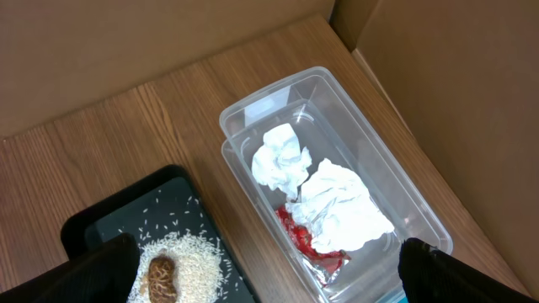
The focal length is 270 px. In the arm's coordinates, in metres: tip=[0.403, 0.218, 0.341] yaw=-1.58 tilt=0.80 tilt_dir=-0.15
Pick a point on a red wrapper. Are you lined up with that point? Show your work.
Red wrapper: at (307, 244)
Spot straight below the gripper: (239, 247)
Gap right in the image: about 0.099 m
Gap up in the image: about 0.004 m
Image right, in the arm's axes = (cos(yaw), sin(yaw)) = (cos(-1.58), sin(-1.58)) = (-0.009, -1.000)
Image up, in the arm's axes = (-sin(yaw), cos(yaw)) = (1.000, -0.009)
Move = gap right * image right + gap up * image up = 0.099 * (-0.009, -1.000) + 0.004 * (1.000, -0.009) = (0.003, -0.099) m
New position = tip + move = (0.403, 0.218) + (0.003, -0.099) = (0.406, 0.119) m
Length of the move = sqrt(0.003^2 + (-0.099)^2) = 0.099 m
Lined up (within 0.02 m)? 0.099 >= 0.02, so no
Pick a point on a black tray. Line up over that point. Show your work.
Black tray: at (110, 223)
Spot straight below the gripper: (239, 247)
Gap right in the image: about -0.193 m
Gap up in the image: about 0.031 m
Image right, in the arm's axes = (cos(yaw), sin(yaw)) = (cos(-1.58), sin(-1.58)) = (-0.009, -1.000)
Image up, in the arm's axes = (-sin(yaw), cos(yaw)) = (1.000, -0.009)
Move = gap right * image right + gap up * image up = -0.193 * (-0.009, -1.000) + 0.031 * (1.000, -0.009) = (0.033, 0.193) m
New position = tip + move = (0.403, 0.218) + (0.033, 0.193) = (0.436, 0.411) m
Length of the move = sqrt(0.033^2 + 0.193^2) = 0.196 m
Lined up before moving (within 0.02 m)? 0.196 >= 0.02, so no
